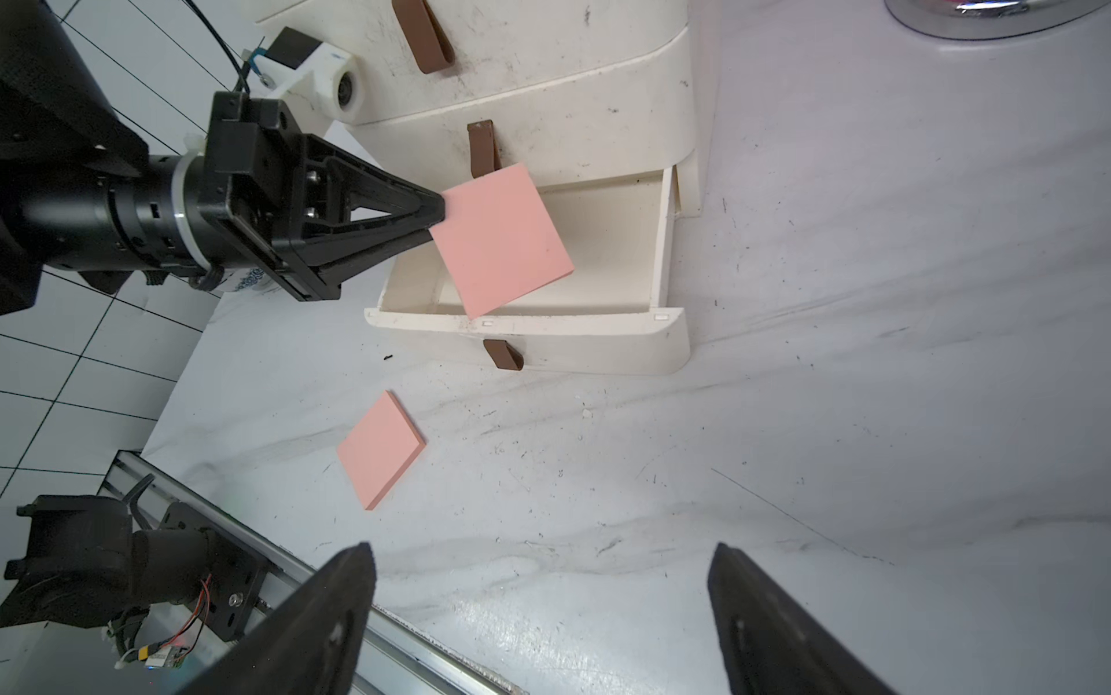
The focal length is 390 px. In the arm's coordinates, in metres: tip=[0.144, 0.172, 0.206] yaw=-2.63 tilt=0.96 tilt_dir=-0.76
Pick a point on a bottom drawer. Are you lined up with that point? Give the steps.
Bottom drawer: at (596, 322)
Going straight down, the gripper lands at: (655, 553)
Error right in the image ≈ -0.012 m
Error up in the image ≈ 0.126 m
Image right, in the arm's axes = (cos(yaw), sin(yaw)) = (cos(-2.63), sin(-2.63)) = (-0.872, -0.490)
Image up, in the arm's axes = (-sin(yaw), cos(yaw)) = (0.490, -0.872)
Move = error right × image right + error up × image up = -0.012 × (-0.872, -0.490) + 0.126 × (0.490, -0.872) = (0.072, -0.104) m
Target = tip + move = (0.144, 0.172) + (0.072, -0.104) = (0.216, 0.068) m
Distance to move = √(0.072² + (-0.104)²) = 0.126 m
Lined up (within 0.02 m)? 0.126 ≥ 0.02, so no
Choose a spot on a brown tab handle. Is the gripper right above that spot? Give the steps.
Brown tab handle: at (430, 47)
Going straight down, the gripper lands at: (655, 553)
Error right in the image ≈ -0.073 m
Error up in the image ≈ 0.246 m
Image right, in the arm's axes = (cos(yaw), sin(yaw)) = (cos(-2.63), sin(-2.63)) = (-0.872, -0.490)
Image up, in the arm's axes = (-sin(yaw), cos(yaw)) = (0.490, -0.872)
Move = error right × image right + error up × image up = -0.073 × (-0.872, -0.490) + 0.246 × (0.490, -0.872) = (0.184, -0.179) m
Target = tip + move = (0.144, 0.172) + (0.184, -0.179) = (0.328, -0.007) m
Distance to move = √(0.184² + (-0.179)²) = 0.257 m
Lined up (within 0.02 m)? 0.257 ≥ 0.02, so no
